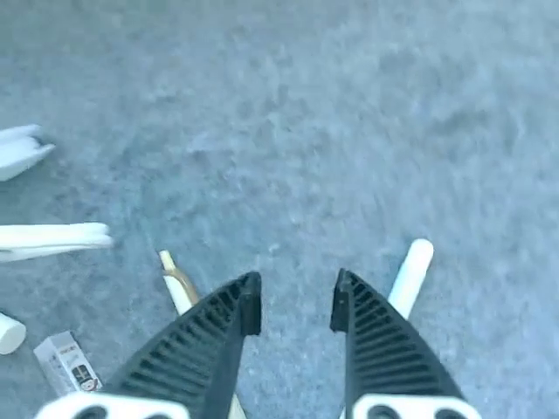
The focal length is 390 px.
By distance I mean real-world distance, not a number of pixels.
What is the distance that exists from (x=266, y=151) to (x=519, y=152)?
0.424 ft

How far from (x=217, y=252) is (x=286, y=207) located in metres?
0.048

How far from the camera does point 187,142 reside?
23.6 cm

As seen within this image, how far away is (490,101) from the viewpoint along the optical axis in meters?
0.200

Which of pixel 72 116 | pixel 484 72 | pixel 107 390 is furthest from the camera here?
pixel 72 116

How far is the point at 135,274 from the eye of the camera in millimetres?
236

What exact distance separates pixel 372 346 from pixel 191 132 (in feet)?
0.592

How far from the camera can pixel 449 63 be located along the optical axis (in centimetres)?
20.6

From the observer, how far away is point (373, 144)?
21.1cm

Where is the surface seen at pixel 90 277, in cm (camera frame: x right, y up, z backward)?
(-12.2, -4.1, -24.3)

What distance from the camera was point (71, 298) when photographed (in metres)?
0.245

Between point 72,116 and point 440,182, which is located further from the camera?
point 72,116

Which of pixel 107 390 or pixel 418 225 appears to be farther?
pixel 418 225

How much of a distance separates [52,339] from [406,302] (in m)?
0.203

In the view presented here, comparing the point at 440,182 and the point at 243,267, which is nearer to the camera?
the point at 440,182

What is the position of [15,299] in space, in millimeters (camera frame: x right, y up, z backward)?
(-177, -58, -255)

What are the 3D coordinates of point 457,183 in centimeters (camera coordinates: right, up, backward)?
(8.5, 1.3, -20.0)

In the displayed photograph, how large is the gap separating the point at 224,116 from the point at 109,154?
78mm

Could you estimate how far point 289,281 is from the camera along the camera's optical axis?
0.215 metres

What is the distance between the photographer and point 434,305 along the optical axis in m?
0.198

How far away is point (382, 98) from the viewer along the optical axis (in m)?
0.212

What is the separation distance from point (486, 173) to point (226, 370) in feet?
0.531

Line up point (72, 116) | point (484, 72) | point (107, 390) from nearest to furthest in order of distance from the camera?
point (107, 390) → point (484, 72) → point (72, 116)
